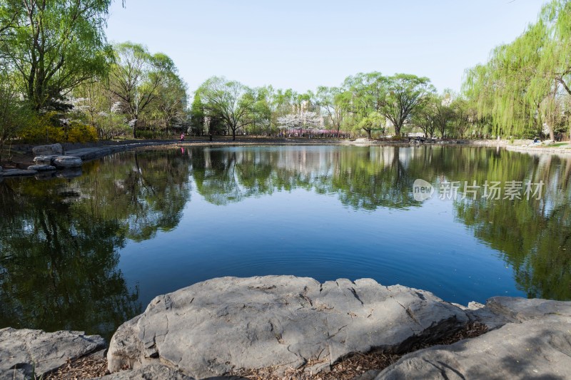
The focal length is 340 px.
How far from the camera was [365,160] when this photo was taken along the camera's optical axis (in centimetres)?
2503

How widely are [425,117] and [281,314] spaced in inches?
2755

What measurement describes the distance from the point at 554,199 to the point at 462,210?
3.92 m

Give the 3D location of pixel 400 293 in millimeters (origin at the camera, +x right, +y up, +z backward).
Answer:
(1338, -1201, -3967)

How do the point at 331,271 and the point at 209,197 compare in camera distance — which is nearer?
the point at 331,271

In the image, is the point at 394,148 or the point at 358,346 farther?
the point at 394,148

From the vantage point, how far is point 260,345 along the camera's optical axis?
2.96 m

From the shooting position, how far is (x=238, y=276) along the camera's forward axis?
5492 mm

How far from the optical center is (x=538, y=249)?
6.66m

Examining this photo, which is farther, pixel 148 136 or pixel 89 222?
pixel 148 136

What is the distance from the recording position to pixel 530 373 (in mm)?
2348

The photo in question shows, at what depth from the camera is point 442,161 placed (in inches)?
970

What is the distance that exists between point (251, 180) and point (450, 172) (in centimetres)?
1058

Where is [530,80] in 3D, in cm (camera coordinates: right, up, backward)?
(1875, 835, -2614)

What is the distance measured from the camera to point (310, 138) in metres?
66.8

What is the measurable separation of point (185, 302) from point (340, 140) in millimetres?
60079

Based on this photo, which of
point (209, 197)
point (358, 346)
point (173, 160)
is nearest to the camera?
point (358, 346)

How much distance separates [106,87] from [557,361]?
38.2 m

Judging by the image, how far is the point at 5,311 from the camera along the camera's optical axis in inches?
173

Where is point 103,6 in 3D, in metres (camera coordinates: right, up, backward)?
(-11.82, 11.98, -22.23)

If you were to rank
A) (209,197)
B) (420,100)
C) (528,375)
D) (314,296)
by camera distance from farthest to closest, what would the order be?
1. (420,100)
2. (209,197)
3. (314,296)
4. (528,375)

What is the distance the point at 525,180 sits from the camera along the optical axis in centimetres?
1497

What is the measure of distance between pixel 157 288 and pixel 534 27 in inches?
1278
